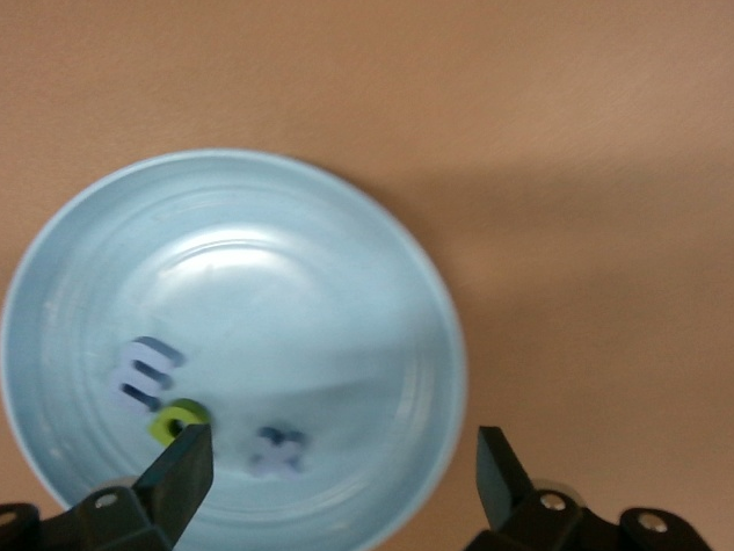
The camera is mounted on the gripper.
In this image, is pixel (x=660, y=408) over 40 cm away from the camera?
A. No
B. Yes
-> A
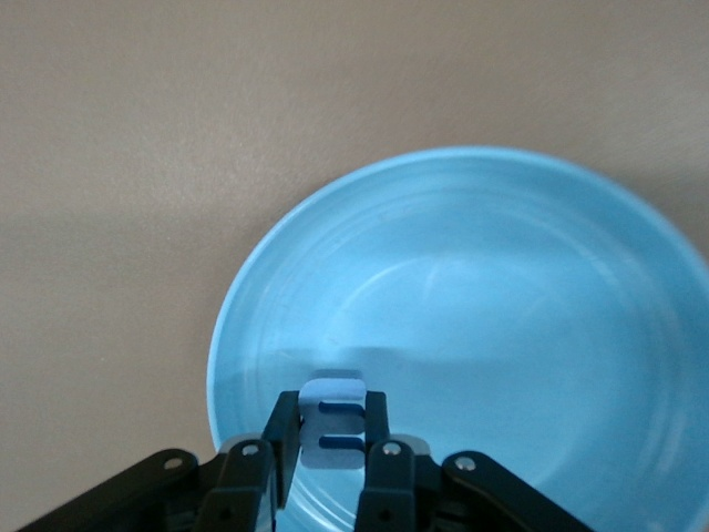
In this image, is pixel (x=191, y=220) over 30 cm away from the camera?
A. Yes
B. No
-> B
